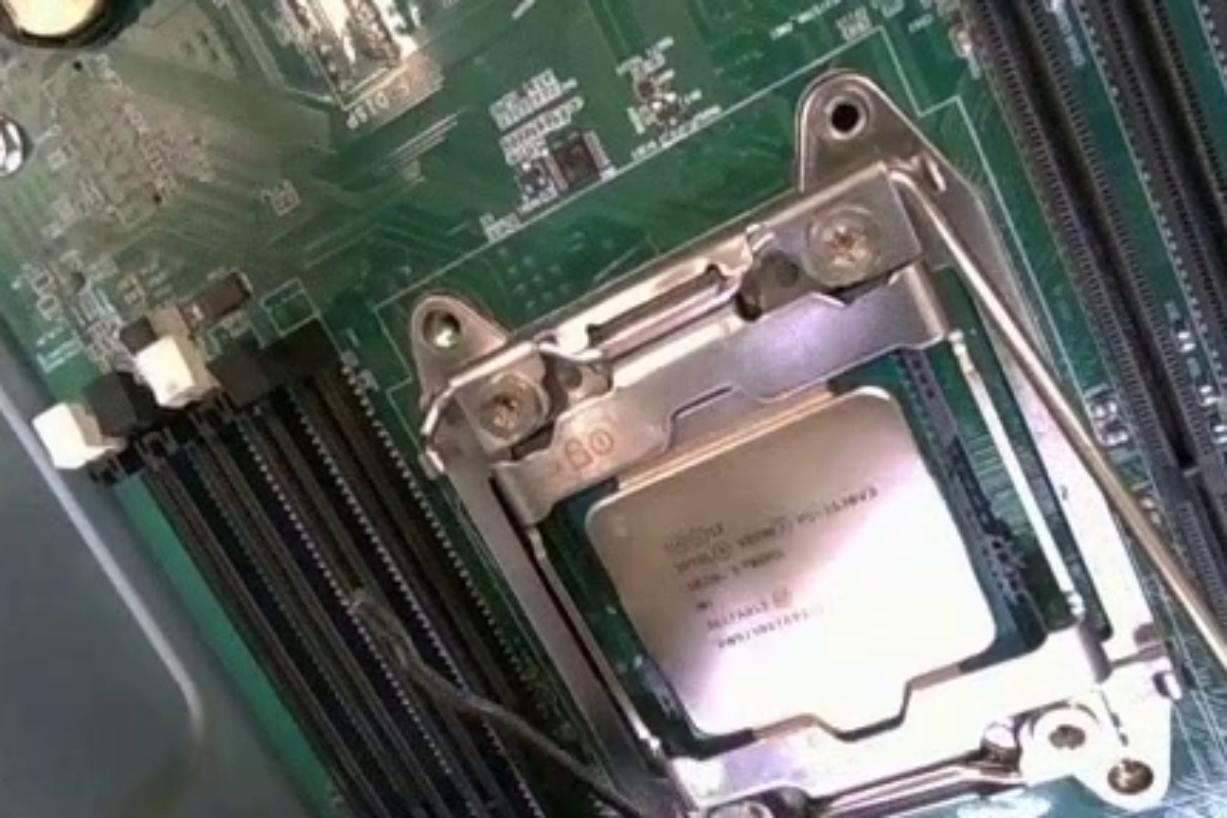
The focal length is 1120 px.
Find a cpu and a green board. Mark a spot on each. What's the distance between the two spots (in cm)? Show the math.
Cpu: pixel (816, 569), depth ≈ 14.1 cm
Green board: pixel (728, 12), depth ≈ 12.6 cm
Difference across the image ≈ 6.5 cm
Depth difference = 14.1 - 12.6 = 1.5 cm
Total distance = √(difference across the image² + depth difference²) = √(6.5² + 1.5²) = 6.7 cm
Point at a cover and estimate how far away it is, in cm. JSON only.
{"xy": [538, 487], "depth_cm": 14.7}
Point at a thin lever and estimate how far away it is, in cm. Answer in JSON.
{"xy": [472, 697], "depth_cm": 16.9}
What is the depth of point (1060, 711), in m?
0.140
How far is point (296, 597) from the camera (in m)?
0.168
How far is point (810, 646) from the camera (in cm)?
14.5
